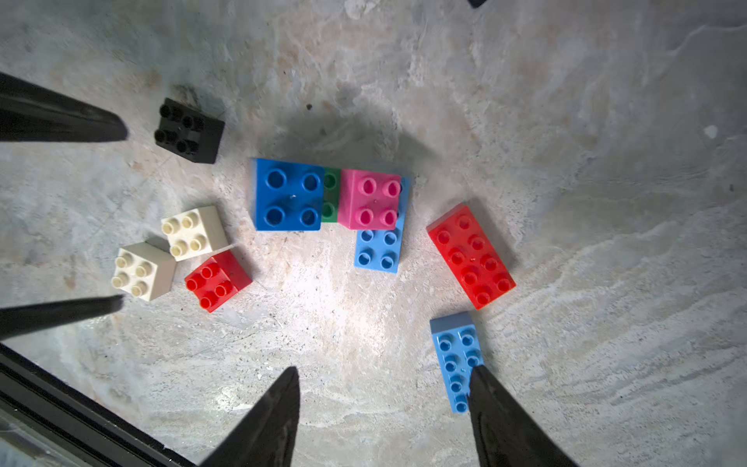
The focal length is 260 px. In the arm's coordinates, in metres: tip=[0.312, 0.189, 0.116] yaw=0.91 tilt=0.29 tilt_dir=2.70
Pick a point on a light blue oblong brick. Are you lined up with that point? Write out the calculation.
Light blue oblong brick: pixel (455, 357)
Where the gripper would land: (391, 272)
Offset right in the picture ≈ 0.047 m
Offset up in the picture ≈ -0.052 m
Picture right, in the arm's axes = (cos(yaw), sin(yaw)) = (cos(0.91), sin(0.91)) = (0.614, 0.790)
Picture up, in the arm's axes = (-sin(yaw), cos(yaw)) = (-0.790, 0.614)
Move = offset right * picture right + offset up * picture up = 0.047 * (0.614, 0.790) + (-0.052) * (-0.790, 0.614) = (0.070, 0.005) m
Goal = tip + move = (0.312, 0.189) + (0.070, 0.005) = (0.382, 0.194) m
Length of the move = sqrt(0.070^2 + 0.005^2) = 0.070 m
Lined up (within 0.02 m)? 0.070 >= 0.02, so no
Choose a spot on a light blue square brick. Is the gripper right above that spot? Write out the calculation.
Light blue square brick: pixel (378, 251)
Where the gripper would land: (391, 272)
Offset right in the picture ≈ -0.009 m
Offset up in the picture ≈ 0.020 m
Picture right, in the arm's axes = (cos(yaw), sin(yaw)) = (cos(0.91), sin(0.91)) = (0.614, 0.790)
Picture up, in the arm's axes = (-sin(yaw), cos(yaw)) = (-0.790, 0.614)
Move = offset right * picture right + offset up * picture up = -0.009 * (0.614, 0.790) + 0.020 * (-0.790, 0.614) = (-0.021, 0.005) m
Goal = tip + move = (0.312, 0.189) + (-0.021, 0.005) = (0.291, 0.194) m
Length of the move = sqrt((-0.021)^2 + 0.005^2) = 0.022 m
Lined up (within 0.02 m)? 0.022 >= 0.02, so no
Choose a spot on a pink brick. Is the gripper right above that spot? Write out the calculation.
Pink brick: pixel (370, 198)
Where the gripper would land: (391, 272)
Offset right in the picture ≈ -0.012 m
Offset up in the picture ≈ 0.056 m
Picture right, in the arm's axes = (cos(yaw), sin(yaw)) = (cos(0.91), sin(0.91)) = (0.614, 0.790)
Picture up, in the arm's axes = (-sin(yaw), cos(yaw)) = (-0.790, 0.614)
Move = offset right * picture right + offset up * picture up = -0.012 * (0.614, 0.790) + 0.056 * (-0.790, 0.614) = (-0.052, 0.025) m
Goal = tip + move = (0.312, 0.189) + (-0.052, 0.025) = (0.260, 0.214) m
Length of the move = sqrt((-0.052)^2 + 0.025^2) = 0.058 m
Lined up (within 0.02 m)? 0.058 >= 0.02, so no
